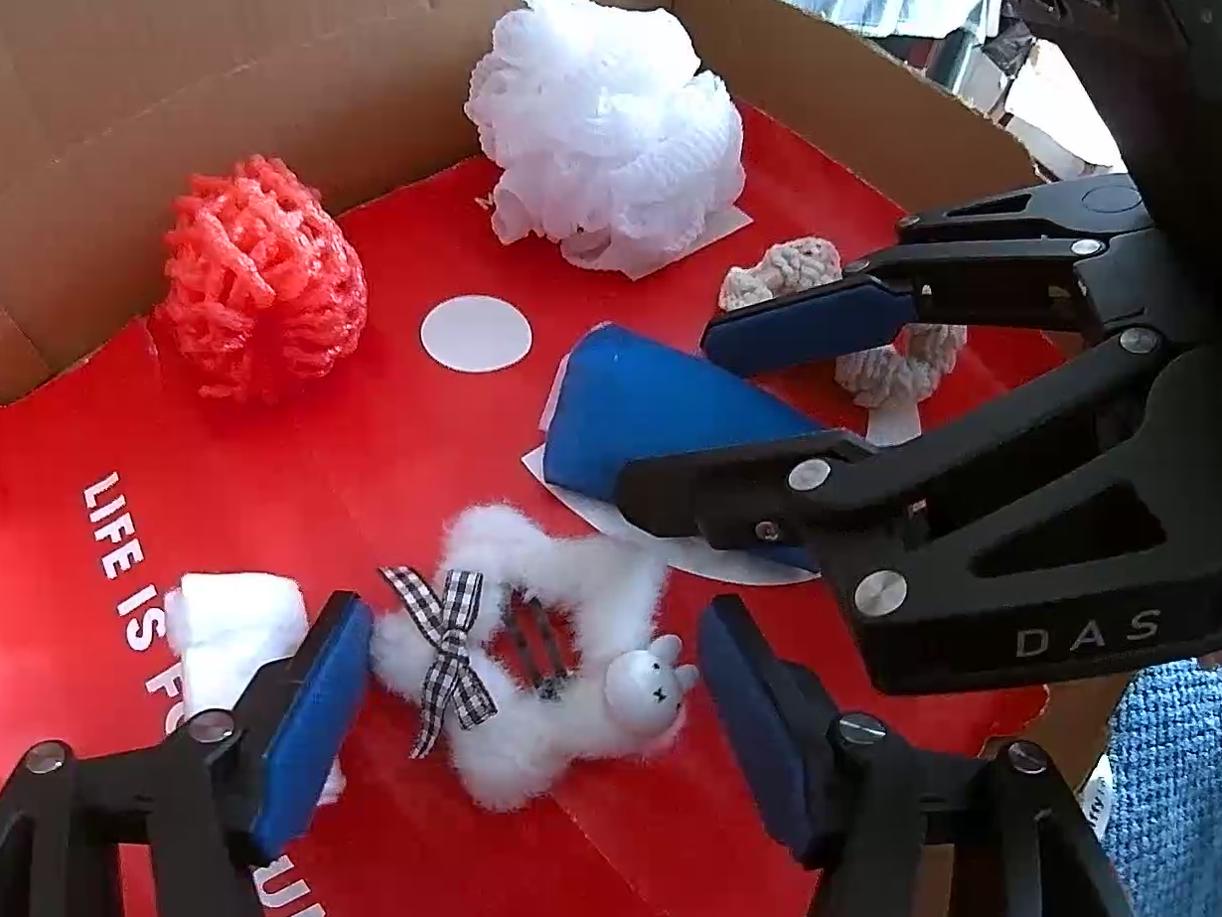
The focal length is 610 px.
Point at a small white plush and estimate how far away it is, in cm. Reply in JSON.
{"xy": [617, 703], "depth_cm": 10.2}
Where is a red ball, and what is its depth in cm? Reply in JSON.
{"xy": [264, 304], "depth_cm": 11.8}
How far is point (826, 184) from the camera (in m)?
0.201
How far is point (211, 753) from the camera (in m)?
0.067
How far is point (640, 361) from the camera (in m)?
0.147
